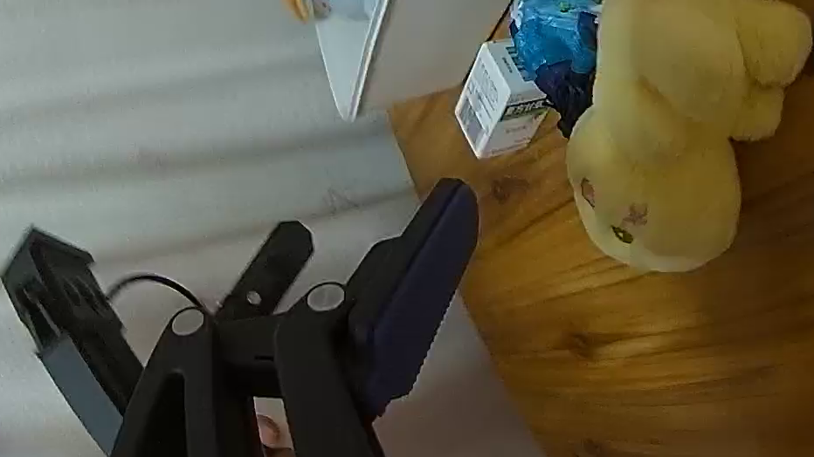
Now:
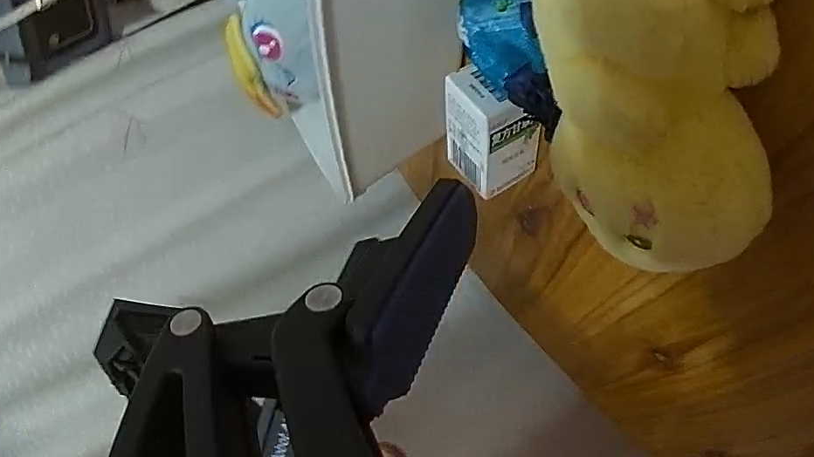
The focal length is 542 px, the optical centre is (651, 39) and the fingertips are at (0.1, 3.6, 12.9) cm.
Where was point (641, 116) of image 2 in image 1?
[667, 141]
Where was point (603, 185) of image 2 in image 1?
[613, 183]
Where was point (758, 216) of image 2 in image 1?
[721, 244]
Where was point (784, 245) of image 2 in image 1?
[728, 276]
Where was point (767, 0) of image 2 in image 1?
[784, 82]
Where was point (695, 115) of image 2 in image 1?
[700, 150]
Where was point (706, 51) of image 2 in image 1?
[729, 108]
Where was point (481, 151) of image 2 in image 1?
[493, 116]
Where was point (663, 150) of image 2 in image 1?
[669, 170]
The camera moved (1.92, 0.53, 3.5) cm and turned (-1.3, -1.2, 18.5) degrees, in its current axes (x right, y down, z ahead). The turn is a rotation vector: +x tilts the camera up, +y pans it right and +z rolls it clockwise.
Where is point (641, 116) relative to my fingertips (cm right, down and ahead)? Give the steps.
In image 1: (667, 141)
Lens distortion: small
Without the rotation = (667, 141) rotated by (1.3, 1.2, -18.5) degrees = (708, 117)
Disparity in x = 708 - 641 = 67 px
Pixels from centre = 708 - 651 = 57 px
Depth = (focal length * move right - pixels from centre * move ahead) / disparity = (542 * 1.92 - 57 * 3.5) / 67 = (1040.64 - 199.5) / 67 = 841.14 / 67 = 12.6 cm
Right of the camera = (x - centre x) * depth / focal length = (641 - 651) * 12.6 / 542 = -0.2 cm
Down from the camera = (y - centre y) * depth / focal length = (116 - 39) * 12.6 / 542 = 1.8 cm
From the fingertips = (right, down, depth) - fingertips = (-0.2, 1.8, 12.6) - (0.1, 3.6, 12.9) = (-0.3, -1.8, -0.3) cm
Between the fingers? no
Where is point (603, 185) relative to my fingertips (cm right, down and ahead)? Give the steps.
In image 1: (613, 183)
Lens distortion: small
Without the rotation = (613, 183) rotated by (1.3, 1.2, -18.5) degrees = (670, 173)
Disparity in x = 670 - 603 = 67 px
Pixels from centre = 670 - 651 = 19 px
Depth = (focal length * move right - pixels from centre * move ahead) / disparity = (542 * 1.92 - 19 * 3.5) / 67 = (1040.64 - 66.5) / 67 = 974.14 / 67 = 14.5 cm
Right of the camera = (x - centre x) * depth / focal length = (603 - 651) * 14.5 / 542 = -1.3 cm
Down from the camera = (y - centre y) * depth / focal length = (185 - 39) * 14.5 / 542 = 3.9 cm
From the fingertips = (right, down, depth) - fingertips = (-1.3, 3.9, 14.5) - (0.1, 3.6, 12.9) = (-1.4, 0.3, 1.6) cm
Between the fingers? maybe
